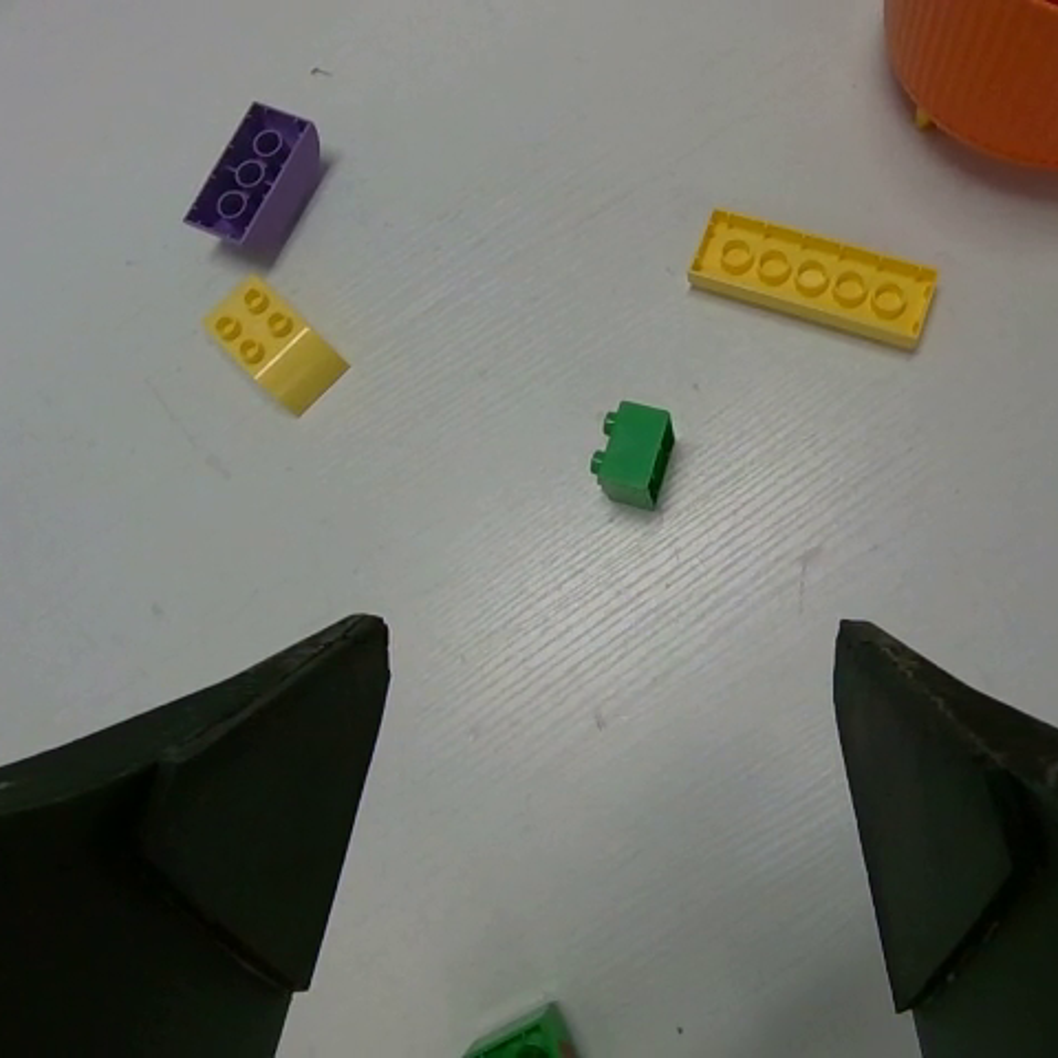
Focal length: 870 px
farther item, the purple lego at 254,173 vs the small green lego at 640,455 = purple lego
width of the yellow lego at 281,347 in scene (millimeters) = 32
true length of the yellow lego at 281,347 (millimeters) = 56
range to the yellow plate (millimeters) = 351
